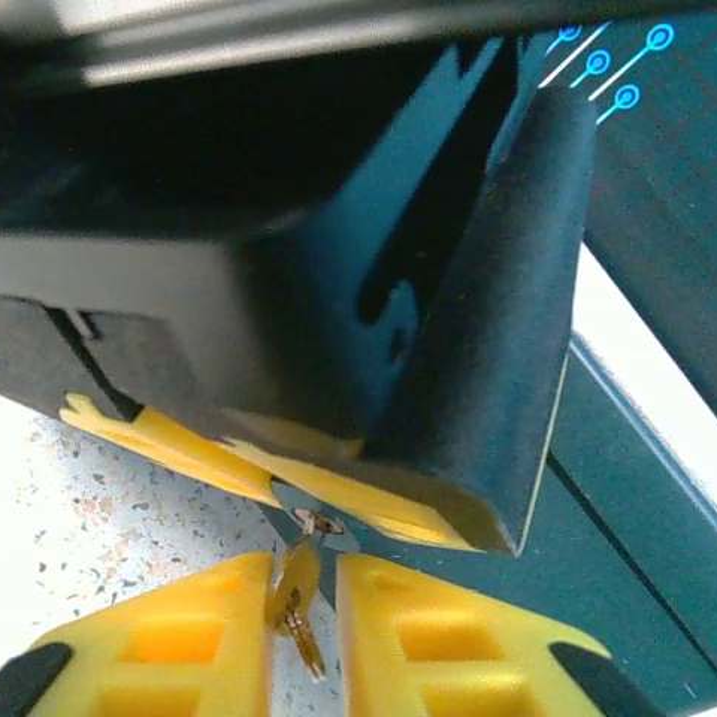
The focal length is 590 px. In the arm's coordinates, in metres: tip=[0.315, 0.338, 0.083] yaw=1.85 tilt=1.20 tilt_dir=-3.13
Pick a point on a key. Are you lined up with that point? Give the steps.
Key: pixel (298, 590)
Spot straight below the gripper: (306, 581)
Offset right in the picture ≈ -0.001 m
Offset up in the picture ≈ -0.001 m
Picture right, in the arm's axes = (cos(yaw), sin(yaw)) = (cos(1.85), sin(1.85)) = (-0.276, 0.961)
Picture up, in the arm's axes = (-sin(yaw), cos(yaw)) = (-0.961, -0.276)
Move = offset right × picture right + offset up × picture up = -0.001 × (-0.276, 0.961) + (-0.001) × (-0.961, -0.276) = (0.001, -0.001) m
Target = tip + move = (0.315, 0.338) + (0.001, -0.001) = (0.316, 0.337) m
Distance to move = √(0.001² + (-0.001)²) = 0.001 m
Lined up (within 0.02 m)? 0.001 < 0.02, so yes
